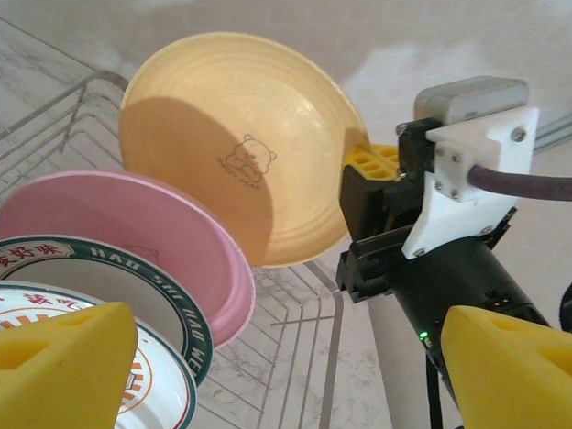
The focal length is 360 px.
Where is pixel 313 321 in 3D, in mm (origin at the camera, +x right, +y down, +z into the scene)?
(48, 182, 614)

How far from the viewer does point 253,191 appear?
314 millimetres

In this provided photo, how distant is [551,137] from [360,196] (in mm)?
653

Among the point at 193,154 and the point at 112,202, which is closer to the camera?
the point at 112,202

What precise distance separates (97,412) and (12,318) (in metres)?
0.180

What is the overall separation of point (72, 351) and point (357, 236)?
185 mm

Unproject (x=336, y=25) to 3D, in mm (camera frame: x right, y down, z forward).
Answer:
(63, -234, 439)

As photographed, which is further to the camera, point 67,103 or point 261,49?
point 67,103

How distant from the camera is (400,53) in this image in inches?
19.03

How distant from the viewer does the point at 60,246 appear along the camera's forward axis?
0.706 ft

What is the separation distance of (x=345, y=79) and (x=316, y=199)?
0.940ft

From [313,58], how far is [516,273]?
0.529 metres

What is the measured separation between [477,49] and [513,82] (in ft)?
1.380

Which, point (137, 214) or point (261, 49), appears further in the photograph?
point (137, 214)

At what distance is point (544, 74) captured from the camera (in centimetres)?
54.2

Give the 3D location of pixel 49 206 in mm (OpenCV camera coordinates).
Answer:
(-163, -5, 244)

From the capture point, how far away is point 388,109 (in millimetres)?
583

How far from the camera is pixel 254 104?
0.882ft

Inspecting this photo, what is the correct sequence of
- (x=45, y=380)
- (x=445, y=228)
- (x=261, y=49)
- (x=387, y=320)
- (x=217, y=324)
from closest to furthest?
(x=45, y=380), (x=445, y=228), (x=261, y=49), (x=217, y=324), (x=387, y=320)

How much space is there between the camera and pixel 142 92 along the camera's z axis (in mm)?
262

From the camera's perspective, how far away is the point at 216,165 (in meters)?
0.305

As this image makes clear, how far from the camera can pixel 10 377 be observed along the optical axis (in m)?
0.060

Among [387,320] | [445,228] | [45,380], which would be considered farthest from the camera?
[387,320]
